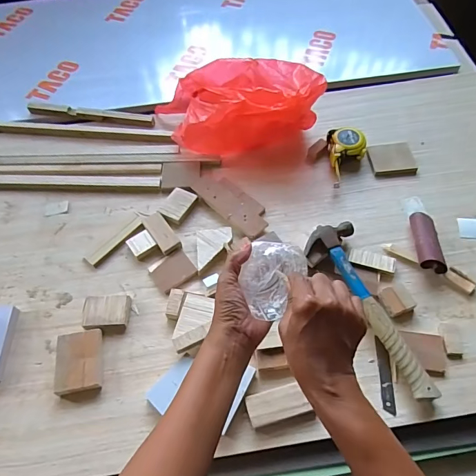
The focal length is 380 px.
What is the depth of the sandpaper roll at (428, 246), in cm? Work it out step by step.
Edges: (417, 212), (436, 273)
True size across the view: about 10.4 cm
Apparent size = sqrt((436 - 417)^2 + (273 - 212)^2) = 64 px
Distance = focal length * true size / apparent size = 380 * 10.4 / 64 = 61.8 cm
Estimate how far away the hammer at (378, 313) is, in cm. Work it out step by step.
Edges: (324, 225), (416, 399)
True size across the view: about 29.0 cm
Apparent size = sqrt((416 - 324)^2 + (399 - 225)^2) = 197 px
Distance = focal length * true size / apparent size = 380 * 29.0 / 197 = 55.9 cm
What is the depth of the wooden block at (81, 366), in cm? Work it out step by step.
Edges: (78, 332), (78, 392)
True size across the view: about 8.6 cm
Apparent size = 392 - 332 = 60 px
Distance = focal length * true size / apparent size = 380 * 8.6 / 60 = 54.5 cm
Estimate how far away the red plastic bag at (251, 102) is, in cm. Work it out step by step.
Edges: (155, 113), (316, 114)
True size across the view: about 31.5 cm
Apparent size = sqrt((316 - 155)^2 + (114 - 113)^2) = 161 px
Distance = focal length * true size / apparent size = 380 * 31.5 / 161 = 74.3 cm
